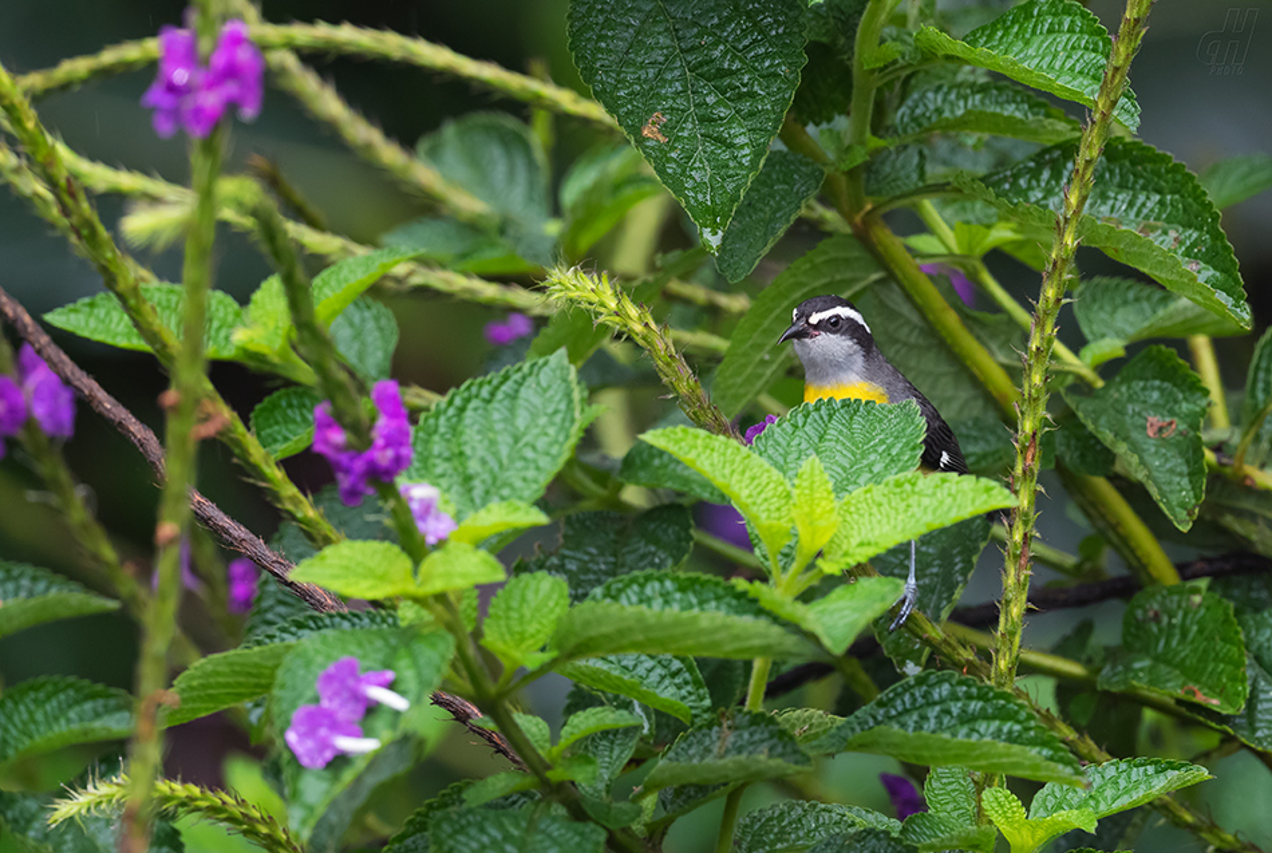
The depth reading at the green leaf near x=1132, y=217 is 49 cm.
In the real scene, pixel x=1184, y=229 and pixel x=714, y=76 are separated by 14 cm, point to point.
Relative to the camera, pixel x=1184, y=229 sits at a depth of 48 cm.
